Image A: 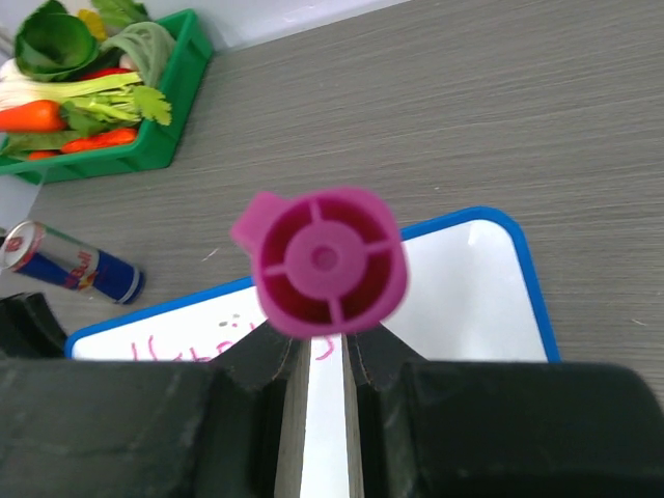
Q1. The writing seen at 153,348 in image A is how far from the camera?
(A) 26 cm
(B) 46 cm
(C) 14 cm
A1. (A) 26 cm

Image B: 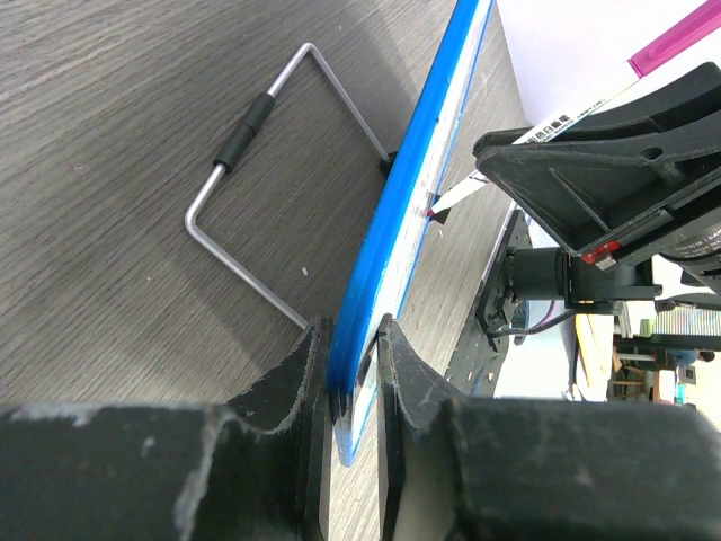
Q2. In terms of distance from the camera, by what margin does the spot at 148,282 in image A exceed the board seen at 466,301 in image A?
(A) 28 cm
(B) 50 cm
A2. (A) 28 cm

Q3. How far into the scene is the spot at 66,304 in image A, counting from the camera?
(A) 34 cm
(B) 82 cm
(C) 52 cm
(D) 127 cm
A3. (C) 52 cm

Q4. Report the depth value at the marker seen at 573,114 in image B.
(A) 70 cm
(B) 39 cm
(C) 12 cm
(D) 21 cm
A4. (D) 21 cm

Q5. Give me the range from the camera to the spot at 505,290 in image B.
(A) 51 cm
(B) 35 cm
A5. (A) 51 cm

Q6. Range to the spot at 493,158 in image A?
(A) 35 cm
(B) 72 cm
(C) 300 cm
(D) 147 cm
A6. (A) 35 cm

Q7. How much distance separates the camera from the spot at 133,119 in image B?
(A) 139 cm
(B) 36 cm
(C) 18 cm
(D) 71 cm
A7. (C) 18 cm

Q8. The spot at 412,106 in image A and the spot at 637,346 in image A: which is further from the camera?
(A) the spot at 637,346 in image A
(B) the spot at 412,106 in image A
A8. (B) the spot at 412,106 in image A

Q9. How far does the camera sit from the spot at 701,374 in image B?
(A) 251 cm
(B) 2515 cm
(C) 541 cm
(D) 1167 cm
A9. (A) 251 cm

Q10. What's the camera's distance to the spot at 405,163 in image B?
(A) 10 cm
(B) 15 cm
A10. (A) 10 cm

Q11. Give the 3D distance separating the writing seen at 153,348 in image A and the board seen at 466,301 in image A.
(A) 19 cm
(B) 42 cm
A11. (A) 19 cm

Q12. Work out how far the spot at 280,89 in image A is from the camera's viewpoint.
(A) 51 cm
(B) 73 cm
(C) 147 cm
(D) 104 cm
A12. (A) 51 cm

